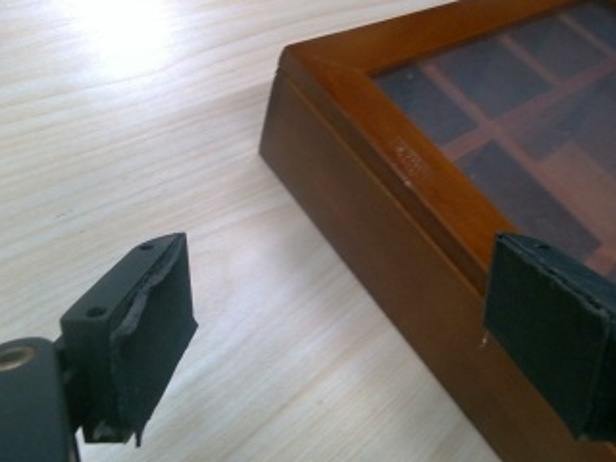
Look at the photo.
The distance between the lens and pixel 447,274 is 5.8 inches.
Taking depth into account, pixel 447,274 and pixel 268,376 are 2.9 inches apart.
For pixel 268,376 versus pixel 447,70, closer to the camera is pixel 268,376.
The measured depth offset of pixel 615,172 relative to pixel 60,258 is 1.1 inches.
